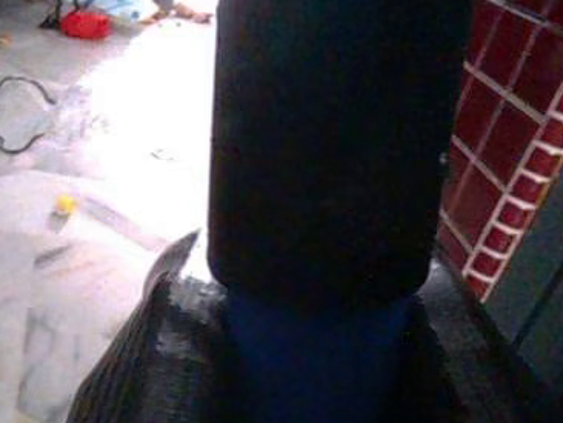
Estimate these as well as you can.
Prompt: How far into the scene is the surface at [53, 399], counting from the camera in inches? No need to be exact. Format: JSON
Response: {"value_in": 39}

Prompt: How far back from the lens is the surface at [526, 236] in inches? No need to be exact. Format: JSON
Response: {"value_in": 16}

Prompt: Which one's nearer, the surface at [337, 400] or the surface at [34, 383]? Format: JSON
Response: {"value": "surface at [337, 400]"}

Prompt: The surface at [262, 268]: more than 1 inch from the lens or not? Format: JSON
Response: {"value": true}

Prompt: Say whether the surface at [297, 269] is located less than 3.2 inches from the camera that shot this. Format: JSON
Response: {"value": true}

